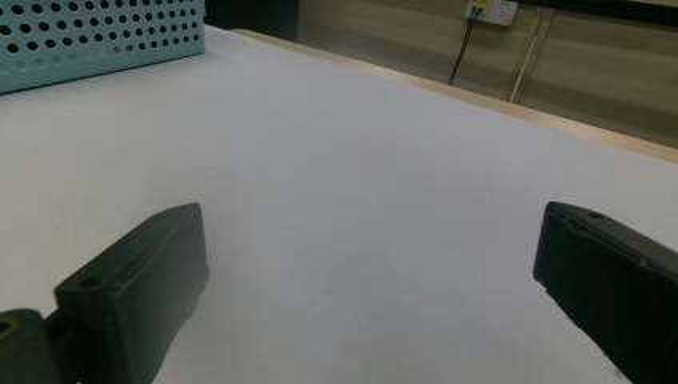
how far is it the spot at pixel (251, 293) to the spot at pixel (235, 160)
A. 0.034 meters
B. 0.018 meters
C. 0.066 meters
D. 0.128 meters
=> D. 0.128 meters
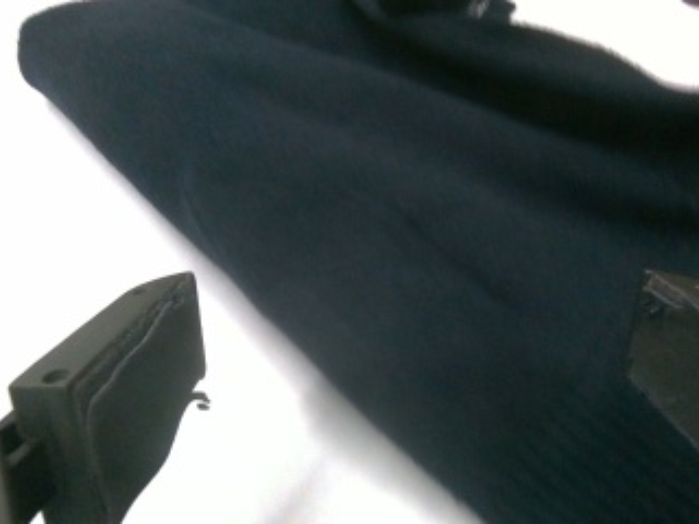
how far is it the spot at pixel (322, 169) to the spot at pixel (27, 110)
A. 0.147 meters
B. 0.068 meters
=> A. 0.147 meters
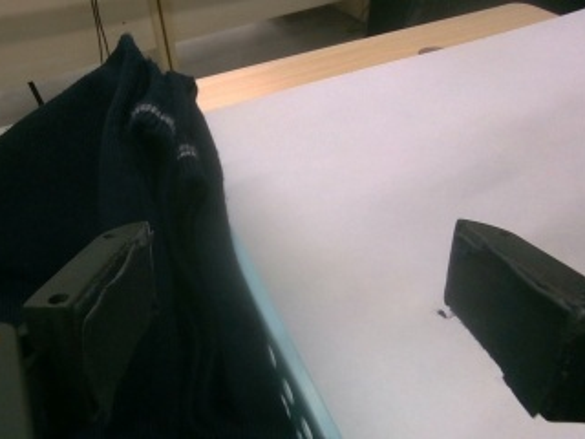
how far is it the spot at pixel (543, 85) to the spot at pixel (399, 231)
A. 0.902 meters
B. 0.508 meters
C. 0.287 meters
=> C. 0.287 meters
